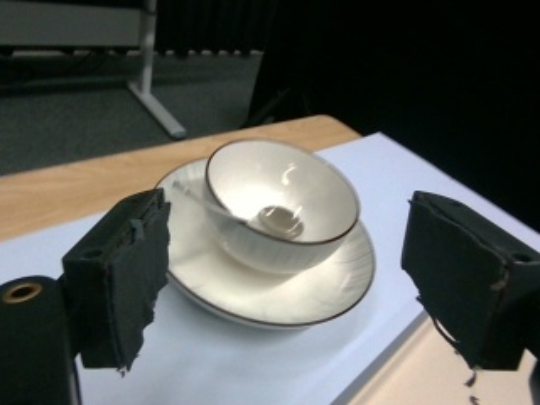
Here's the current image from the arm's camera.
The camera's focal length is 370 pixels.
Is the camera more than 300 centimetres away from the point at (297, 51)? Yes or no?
no
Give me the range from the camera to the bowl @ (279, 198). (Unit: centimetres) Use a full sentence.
Looking through the camera, the bowl @ (279, 198) is about 30.2 centimetres away.
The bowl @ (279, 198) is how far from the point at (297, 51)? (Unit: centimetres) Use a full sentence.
The 3D distance between the point at (297, 51) and the bowl @ (279, 198) comes to 127.3 centimetres.
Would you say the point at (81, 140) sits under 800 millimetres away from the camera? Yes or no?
no
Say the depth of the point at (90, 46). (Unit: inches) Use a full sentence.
The point at (90, 46) has a depth from the camera of 58.8 inches.
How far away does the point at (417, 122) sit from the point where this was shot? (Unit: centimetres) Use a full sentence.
The camera sees the point at (417, 122) at a depth of 115.6 centimetres.
